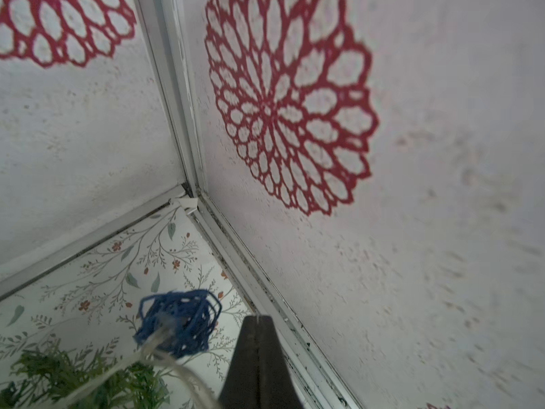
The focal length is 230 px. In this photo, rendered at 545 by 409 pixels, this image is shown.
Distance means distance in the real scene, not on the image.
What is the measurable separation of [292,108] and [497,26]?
0.382 feet

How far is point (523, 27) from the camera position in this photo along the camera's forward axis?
0.259 ft

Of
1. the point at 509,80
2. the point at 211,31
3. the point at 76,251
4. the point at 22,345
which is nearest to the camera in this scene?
the point at 509,80

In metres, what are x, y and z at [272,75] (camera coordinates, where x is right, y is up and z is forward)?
(0.000, 0.095, 0.178)

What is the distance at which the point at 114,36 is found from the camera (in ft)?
0.825

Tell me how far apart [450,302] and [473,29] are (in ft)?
0.473

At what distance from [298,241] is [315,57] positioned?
0.189m

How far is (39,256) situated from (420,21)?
0.561m

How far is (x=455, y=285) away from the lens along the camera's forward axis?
5.81 inches

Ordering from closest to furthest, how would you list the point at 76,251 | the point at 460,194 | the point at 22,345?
the point at 460,194, the point at 22,345, the point at 76,251

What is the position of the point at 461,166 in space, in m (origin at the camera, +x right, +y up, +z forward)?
(0.088, 0.017, 0.113)

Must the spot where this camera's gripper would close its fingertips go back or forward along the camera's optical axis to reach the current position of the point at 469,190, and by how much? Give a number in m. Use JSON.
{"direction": "forward", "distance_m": 0.019}

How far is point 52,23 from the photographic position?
0.690 ft

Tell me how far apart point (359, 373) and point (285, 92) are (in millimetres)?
351

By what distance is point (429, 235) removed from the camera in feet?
0.473

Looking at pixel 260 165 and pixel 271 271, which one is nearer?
pixel 260 165

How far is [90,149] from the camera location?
31.9 centimetres

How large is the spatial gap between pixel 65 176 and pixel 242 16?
1.111ft

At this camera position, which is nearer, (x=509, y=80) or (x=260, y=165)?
(x=509, y=80)

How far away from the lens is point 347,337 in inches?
11.91

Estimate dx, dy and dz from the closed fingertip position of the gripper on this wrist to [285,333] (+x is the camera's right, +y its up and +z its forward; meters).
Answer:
(0.027, -0.161, 0.308)

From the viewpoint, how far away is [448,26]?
0.092 meters

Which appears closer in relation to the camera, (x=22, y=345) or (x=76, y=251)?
(x=22, y=345)

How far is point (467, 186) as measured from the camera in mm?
115

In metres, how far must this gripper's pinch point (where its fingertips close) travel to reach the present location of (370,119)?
0.120

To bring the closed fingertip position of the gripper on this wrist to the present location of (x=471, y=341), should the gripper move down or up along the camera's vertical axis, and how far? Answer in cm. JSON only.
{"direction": "down", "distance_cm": 3.5}

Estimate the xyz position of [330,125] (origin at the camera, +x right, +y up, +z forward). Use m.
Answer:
(0.039, 0.051, 0.159)
